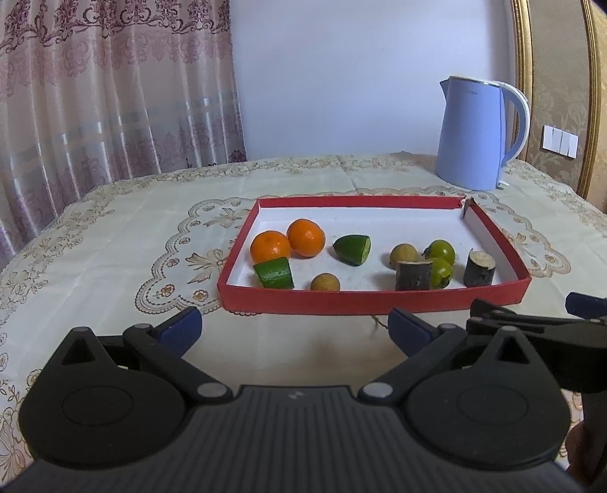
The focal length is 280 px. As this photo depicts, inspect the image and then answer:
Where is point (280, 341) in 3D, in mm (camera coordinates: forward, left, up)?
(230, 14, -85)

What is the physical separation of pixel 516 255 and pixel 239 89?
1.343m

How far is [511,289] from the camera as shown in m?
0.217

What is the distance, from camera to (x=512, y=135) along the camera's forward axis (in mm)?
759

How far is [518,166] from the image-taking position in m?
0.641

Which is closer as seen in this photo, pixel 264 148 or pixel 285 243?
pixel 285 243

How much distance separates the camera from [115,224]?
17.57 inches

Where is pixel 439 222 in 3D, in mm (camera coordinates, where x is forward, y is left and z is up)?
(374, -208, 26)

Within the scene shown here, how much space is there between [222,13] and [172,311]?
1412 millimetres

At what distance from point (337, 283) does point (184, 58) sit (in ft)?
3.947

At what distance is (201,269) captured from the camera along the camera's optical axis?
0.321 meters

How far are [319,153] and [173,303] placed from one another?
112.0 cm

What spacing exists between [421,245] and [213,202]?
35.1 cm

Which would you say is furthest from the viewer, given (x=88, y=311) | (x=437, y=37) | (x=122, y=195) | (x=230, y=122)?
(x=230, y=122)

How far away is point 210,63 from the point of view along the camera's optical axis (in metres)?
1.087

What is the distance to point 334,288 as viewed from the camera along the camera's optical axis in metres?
0.253

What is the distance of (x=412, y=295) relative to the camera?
225mm

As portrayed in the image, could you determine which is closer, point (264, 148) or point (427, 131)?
point (427, 131)

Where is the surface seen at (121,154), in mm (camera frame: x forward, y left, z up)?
(847, 628, 308)

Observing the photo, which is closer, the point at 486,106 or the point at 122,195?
the point at 486,106

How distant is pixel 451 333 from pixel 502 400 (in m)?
0.037

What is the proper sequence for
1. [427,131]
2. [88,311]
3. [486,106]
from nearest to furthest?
[88,311] < [486,106] < [427,131]

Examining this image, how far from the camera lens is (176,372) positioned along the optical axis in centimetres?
6.5
